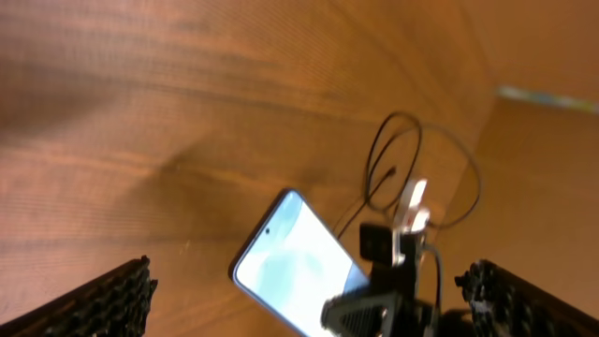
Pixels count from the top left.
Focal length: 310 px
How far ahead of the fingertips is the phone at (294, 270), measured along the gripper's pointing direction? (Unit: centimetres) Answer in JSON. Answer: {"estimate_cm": 9.2}
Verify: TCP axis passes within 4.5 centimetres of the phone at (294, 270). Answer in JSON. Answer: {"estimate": false}
